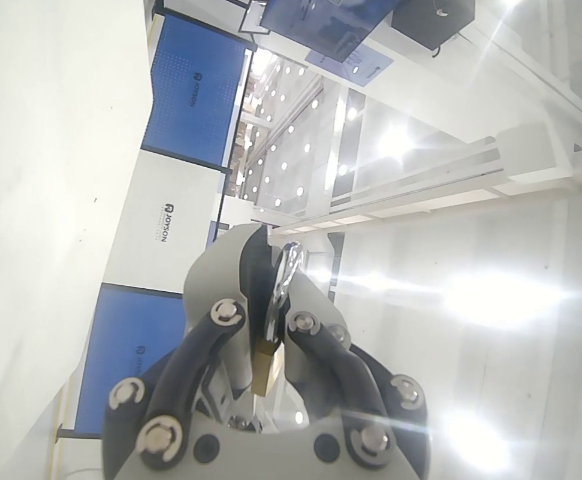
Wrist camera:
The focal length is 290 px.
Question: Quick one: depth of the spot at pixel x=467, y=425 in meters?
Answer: 3.71

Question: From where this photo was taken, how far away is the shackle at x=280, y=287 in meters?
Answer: 0.11

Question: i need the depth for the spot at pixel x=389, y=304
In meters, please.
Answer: 4.73

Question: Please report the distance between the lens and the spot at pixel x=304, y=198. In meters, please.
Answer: 6.29

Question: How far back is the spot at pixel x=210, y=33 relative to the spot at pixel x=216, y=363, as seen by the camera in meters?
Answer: 3.04

